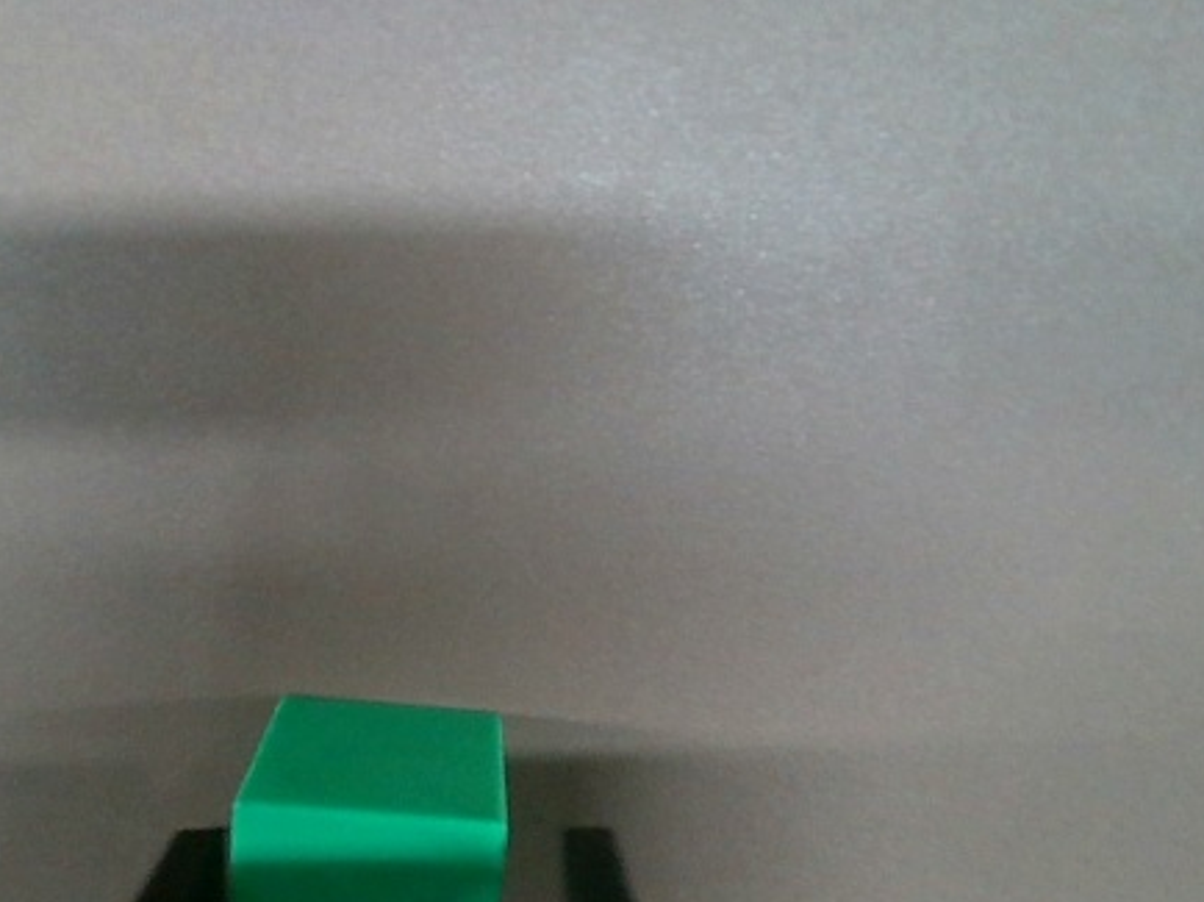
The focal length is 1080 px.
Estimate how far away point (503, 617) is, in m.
0.159
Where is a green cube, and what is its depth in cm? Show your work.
Pixel: (367, 892)
Opposite edges: (228, 861), (504, 885)
Span in the image = √((504 − 228)² + (885 − 861)²) = 277 px
True span ≈ 3.5 cm
Distance = focal length × true span ÷ span in the image = 1080 × 3.5 ÷ 277 = 13.6 cm
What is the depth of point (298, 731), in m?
0.153
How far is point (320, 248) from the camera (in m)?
0.148
